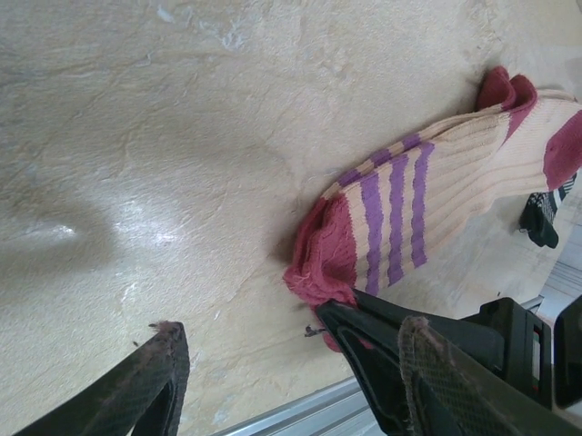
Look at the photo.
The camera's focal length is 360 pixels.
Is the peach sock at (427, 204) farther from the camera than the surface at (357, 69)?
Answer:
yes
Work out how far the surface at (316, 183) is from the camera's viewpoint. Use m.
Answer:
approximately 0.155 m
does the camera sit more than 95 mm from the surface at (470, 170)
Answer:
yes
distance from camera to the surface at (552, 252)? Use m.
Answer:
approximately 0.544 m
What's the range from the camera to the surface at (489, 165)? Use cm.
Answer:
approximately 22.8 cm
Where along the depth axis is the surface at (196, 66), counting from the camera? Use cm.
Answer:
approximately 10.4 cm
